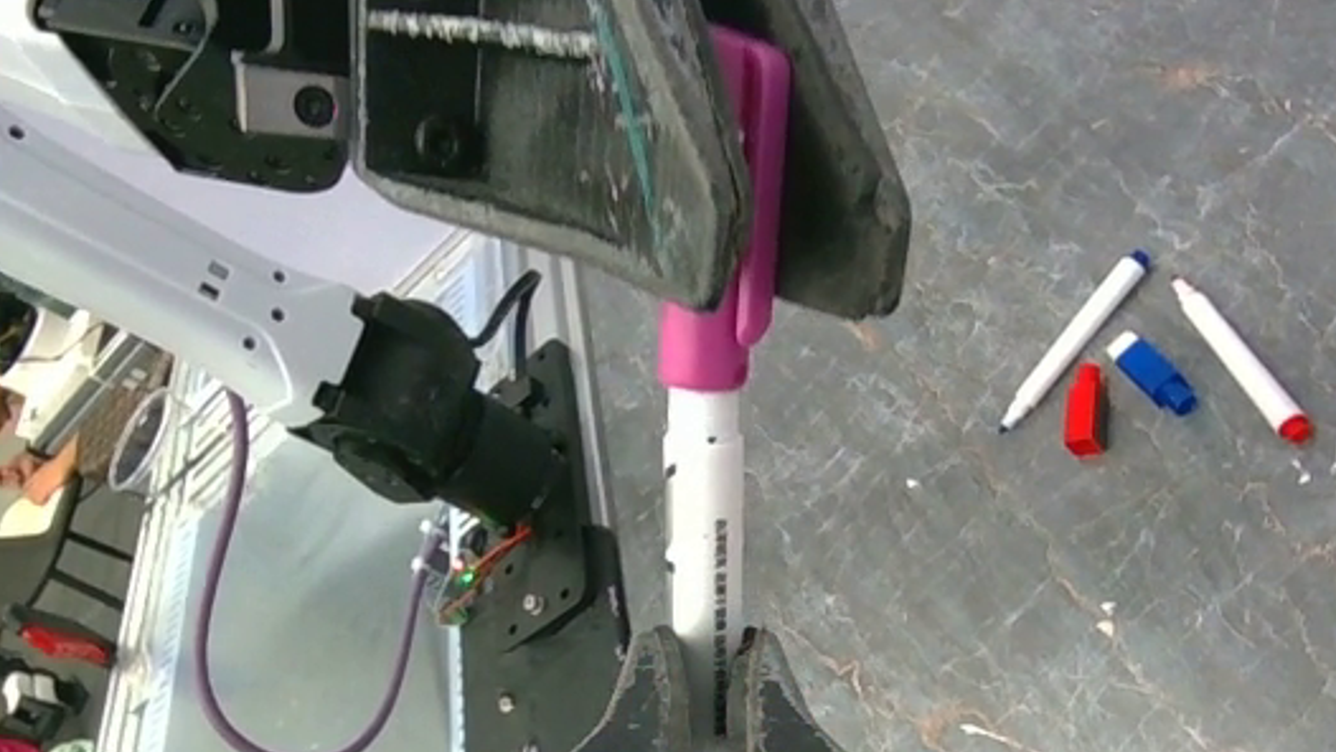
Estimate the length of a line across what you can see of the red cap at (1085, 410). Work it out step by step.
Physical span ≈ 3.7 cm
Endpoints: (1081, 458), (1090, 362)
Apparent span = sqrt((1090 - 1081)^2 + (458 - 362)^2) = 96 px
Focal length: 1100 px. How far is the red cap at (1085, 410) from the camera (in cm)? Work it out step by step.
Depth = focal length * physical span / apparent span = 1100 * 3.7 / 96 = 42.4 cm
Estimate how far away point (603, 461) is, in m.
0.61
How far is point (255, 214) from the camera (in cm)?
80.9
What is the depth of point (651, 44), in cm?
11.3
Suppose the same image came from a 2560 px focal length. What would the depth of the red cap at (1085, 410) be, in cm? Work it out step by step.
Depth = focal length * physical span / apparent span = 2560 * 3.7 / 96 = 98.7 cm
